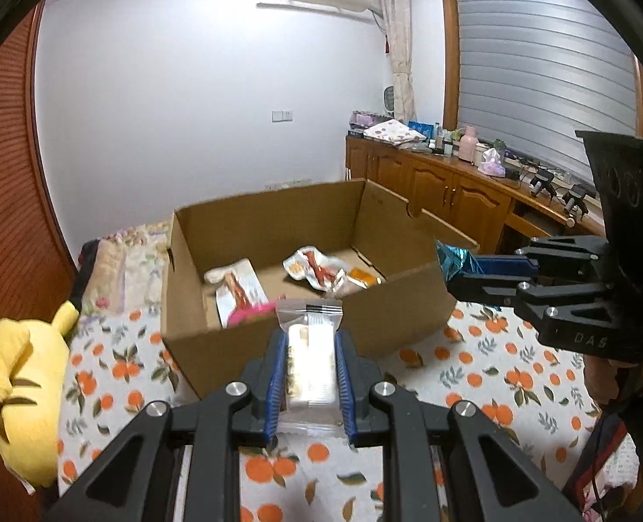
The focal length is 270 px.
### Camera distance of the white snack packet at <310, 358>?
approx. 11 cm

### what's the gap in depth from point <282, 478> to point <255, 244>
approx. 23 cm

### Of the two, point <193, 187> and the open cardboard box at <395, 317>, which is closest to the camera?
the open cardboard box at <395, 317>

### Which one is more in the foreground, point <295, 401> or point <191, 325>?
point <295, 401>

### distance camera the orange-print cloth at <489, 371>
approx. 26 cm

### what is distance of point <148, 369> to the camera
approx. 25 cm

### How far is point <179, 226> from me, looking through this camera?
approx. 32 cm

